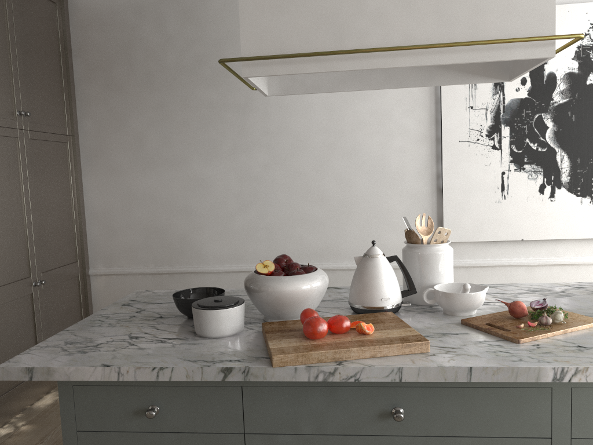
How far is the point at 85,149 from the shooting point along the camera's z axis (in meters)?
3.28

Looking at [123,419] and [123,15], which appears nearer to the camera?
[123,419]

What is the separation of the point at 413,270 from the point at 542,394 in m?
0.58

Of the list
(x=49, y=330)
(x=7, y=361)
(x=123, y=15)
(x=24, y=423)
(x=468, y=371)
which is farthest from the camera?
(x=123, y=15)

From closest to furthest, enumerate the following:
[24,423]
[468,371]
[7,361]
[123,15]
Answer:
[468,371]
[7,361]
[24,423]
[123,15]

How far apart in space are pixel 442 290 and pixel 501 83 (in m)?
1.73

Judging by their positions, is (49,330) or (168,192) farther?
(168,192)

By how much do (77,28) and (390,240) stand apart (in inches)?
92.5

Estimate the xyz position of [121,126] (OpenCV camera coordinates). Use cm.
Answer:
(-111, -61, 324)

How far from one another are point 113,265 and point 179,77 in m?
1.27

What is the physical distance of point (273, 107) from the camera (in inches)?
123

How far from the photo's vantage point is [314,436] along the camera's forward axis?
135 cm

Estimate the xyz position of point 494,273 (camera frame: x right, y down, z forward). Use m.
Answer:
(1.19, 0.30, 3.08)

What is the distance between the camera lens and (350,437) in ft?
4.39

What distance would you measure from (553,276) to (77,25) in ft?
10.8

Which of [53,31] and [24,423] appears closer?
[24,423]

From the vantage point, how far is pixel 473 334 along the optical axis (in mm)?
1424

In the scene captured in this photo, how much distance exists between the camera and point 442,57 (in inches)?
58.3

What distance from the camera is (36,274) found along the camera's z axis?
2839 mm

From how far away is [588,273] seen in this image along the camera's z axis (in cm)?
302

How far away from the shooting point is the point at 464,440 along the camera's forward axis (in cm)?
130

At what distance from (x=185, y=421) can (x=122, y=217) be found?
2160 millimetres

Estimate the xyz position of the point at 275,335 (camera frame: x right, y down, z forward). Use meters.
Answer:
(-0.06, 0.31, 1.39)
